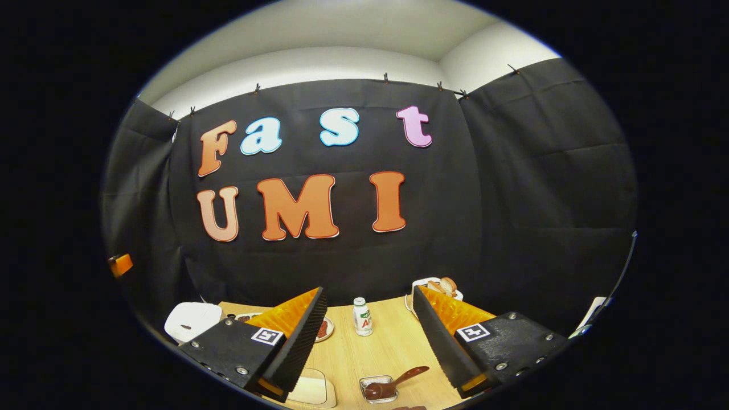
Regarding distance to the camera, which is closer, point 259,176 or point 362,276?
point 259,176

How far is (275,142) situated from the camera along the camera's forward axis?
0.79 metres

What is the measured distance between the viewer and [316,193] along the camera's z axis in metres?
0.83

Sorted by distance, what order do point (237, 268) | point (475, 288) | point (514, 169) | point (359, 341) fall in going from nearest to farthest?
point (359, 341)
point (514, 169)
point (237, 268)
point (475, 288)

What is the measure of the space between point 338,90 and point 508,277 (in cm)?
151.2

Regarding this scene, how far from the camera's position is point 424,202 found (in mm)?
950

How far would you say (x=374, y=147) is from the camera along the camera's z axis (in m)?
0.88

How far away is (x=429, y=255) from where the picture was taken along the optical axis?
37.83 inches

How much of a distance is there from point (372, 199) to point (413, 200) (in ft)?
0.72

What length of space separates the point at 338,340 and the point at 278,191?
762mm

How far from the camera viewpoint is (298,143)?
81.1 cm

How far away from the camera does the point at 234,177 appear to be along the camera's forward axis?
0.77m

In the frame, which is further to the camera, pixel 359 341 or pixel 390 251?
pixel 390 251

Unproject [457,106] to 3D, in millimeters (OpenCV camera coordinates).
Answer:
(646, -805, 964)

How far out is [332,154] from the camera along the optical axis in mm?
842

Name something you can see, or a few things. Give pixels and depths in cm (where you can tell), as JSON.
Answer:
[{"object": "wooden spoon", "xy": [416, 373]}, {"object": "plate", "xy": [324, 330], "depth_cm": 52.2}, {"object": "small clear dish", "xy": [380, 378]}]

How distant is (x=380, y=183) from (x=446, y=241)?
21.18 inches

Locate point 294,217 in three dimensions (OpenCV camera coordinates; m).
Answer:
(-0.332, 0.048, 0.822)
